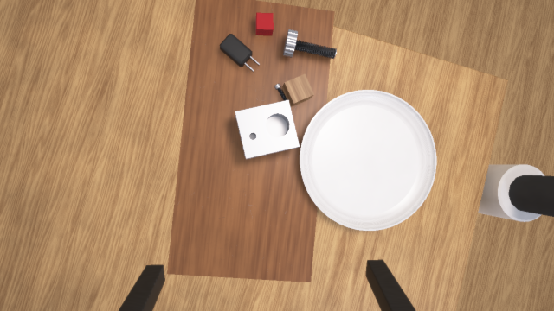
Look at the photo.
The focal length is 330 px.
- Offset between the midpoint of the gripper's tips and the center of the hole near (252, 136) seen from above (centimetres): 9.6
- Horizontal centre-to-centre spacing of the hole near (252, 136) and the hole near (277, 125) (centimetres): 3.7
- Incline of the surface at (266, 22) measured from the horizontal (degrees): 0
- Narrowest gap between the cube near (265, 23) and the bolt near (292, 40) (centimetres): 2.1
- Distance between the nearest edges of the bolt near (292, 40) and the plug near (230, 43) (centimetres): 3.7
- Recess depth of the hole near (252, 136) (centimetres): 1.6
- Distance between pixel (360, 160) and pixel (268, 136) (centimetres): 15.3
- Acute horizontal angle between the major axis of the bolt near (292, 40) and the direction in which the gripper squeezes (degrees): 11
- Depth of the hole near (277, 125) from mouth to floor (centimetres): 2.5
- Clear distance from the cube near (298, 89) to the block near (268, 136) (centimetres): 0.8
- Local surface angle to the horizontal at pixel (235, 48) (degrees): 0
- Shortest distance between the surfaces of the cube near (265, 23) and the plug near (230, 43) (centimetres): 2.6
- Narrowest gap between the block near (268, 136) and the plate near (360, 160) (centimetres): 0.7
